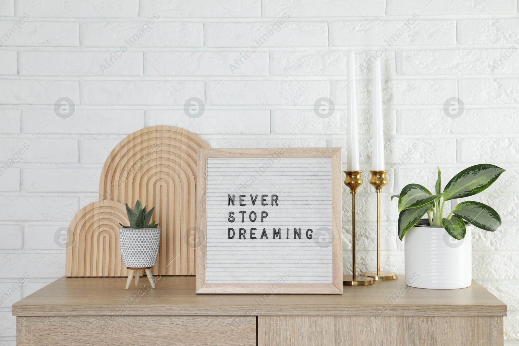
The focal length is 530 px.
1. How far off is the gold candlestick holder at (353, 186) from the white taper candle at (352, 117)? (in mm) Roughly is fine.
134
2. How far is the white ribbed planter at (437, 258) from where the picture was taken? (in mm) Roughly is fine.
956
3. What depth does the camera see the white taper candle at (352, 117) at? (in mm) Roughly is fine.
1032
4. please estimate depth for the brick at (404, 151)
(in mm) Roughly is fine.
1104
5. distance camera the gold candlestick holder at (353, 186)
(in mm) Roughly is fine.
1026
